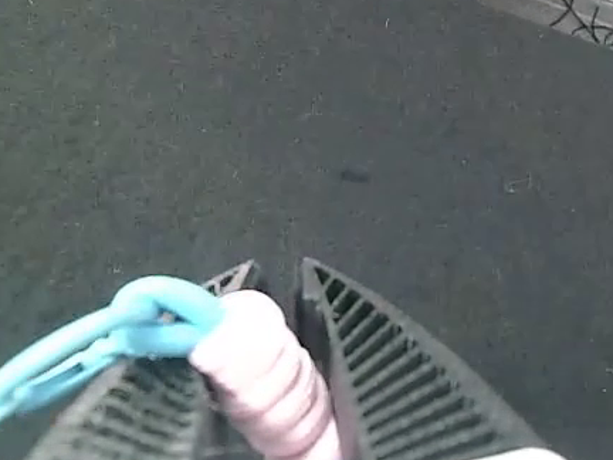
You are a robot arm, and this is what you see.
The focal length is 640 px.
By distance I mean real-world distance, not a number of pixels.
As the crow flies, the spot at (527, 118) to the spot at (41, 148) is 8.6 inches.
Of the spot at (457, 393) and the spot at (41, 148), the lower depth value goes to the spot at (457, 393).
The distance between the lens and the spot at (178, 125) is 11.3 inches.
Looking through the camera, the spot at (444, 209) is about 10.8 inches away.
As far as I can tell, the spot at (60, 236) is 10.2 inches from the camera.
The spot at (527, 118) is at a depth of 11.8 inches.
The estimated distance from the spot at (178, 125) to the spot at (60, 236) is 2.7 inches.
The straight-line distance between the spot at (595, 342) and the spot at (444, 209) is 3.1 inches.
